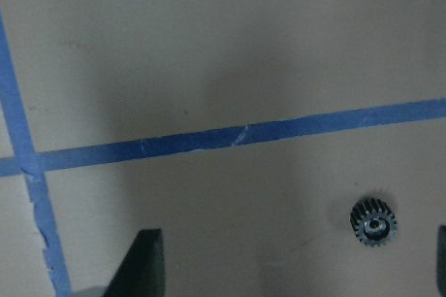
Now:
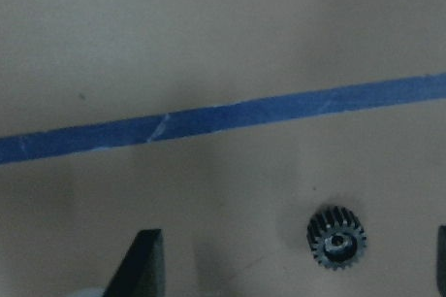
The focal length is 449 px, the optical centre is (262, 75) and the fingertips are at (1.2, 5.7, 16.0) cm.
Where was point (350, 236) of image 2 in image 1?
[384, 220]
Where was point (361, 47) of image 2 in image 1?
[390, 77]
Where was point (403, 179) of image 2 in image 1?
[425, 177]
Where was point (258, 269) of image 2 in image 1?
[312, 245]
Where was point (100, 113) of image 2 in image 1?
[198, 124]
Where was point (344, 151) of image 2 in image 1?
[379, 155]
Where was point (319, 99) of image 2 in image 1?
[359, 116]
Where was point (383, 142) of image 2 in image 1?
[409, 149]
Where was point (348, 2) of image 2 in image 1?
[380, 44]
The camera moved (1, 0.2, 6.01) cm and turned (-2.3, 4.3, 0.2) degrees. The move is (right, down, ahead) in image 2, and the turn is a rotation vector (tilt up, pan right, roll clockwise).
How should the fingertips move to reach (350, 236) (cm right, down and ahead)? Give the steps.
In image 1: (384, 220)
Lens distortion: small
With the camera's turn undone = (384, 220) rotated by (2.3, -4.3, -0.2) degrees = (348, 198)
Shift in y = 198 - 236 = -38 px
Pixels from centre = 198 - 75 = 123 px
Depth = (focal length * move down - pixels from centre * move ahead) / shift = (449 * 0.2 - 123 * 6.01) / (-38) = (89.8 - 739.23) / (-38) = -649.43 / (-38) = 17.1 cm
Right of the camera = (x - centre x) * depth / focal length = (350 - 262) * 17.1 / 449 = 3.4 cm
Down from the camera = (y - centre y) * depth / focal length = (236 - 75) * 17.1 / 449 = 6.1 cm
Offset = (right, down, depth) - fingertips = (3.4, 6.1, 17.1) - (1.2, 5.7, 16.0) = (2.2, 0.4, 1.1) cm
If I closed now, would that point be between the fingertips? maybe
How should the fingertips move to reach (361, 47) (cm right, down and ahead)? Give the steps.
In image 1: (390, 77)
Lens distortion: small
With the camera's turn undone = (390, 77) rotated by (2.3, -4.3, -0.2) degrees = (354, 59)
Shift in y = 59 - 47 = 12 px
Pixels from centre = 59 - 75 = -16 px
Depth = (focal length * move down - pixels from centre * move ahead) / shift = (449 * 0.2 - (-16) * 6.01) / 12 = (89.8 - (-96.16)) / 12 = 185.96 / 12 = 15.5 cm
Right of the camera = (x - centre x) * depth / focal length = (361 - 262) * 15.5 / 449 = 3.4 cm
Down from the camera = (y - centre y) * depth / focal length = (47 - 75) * 15.5 / 449 = -1.0 cm
Offset = (right, down, depth) - fingertips = (3.4, -1.0, 15.5) - (1.2, 5.7, 16.0) = (2.2, -6.7, -0.5) cm
If I closed now, would that point be between the fingertips? no
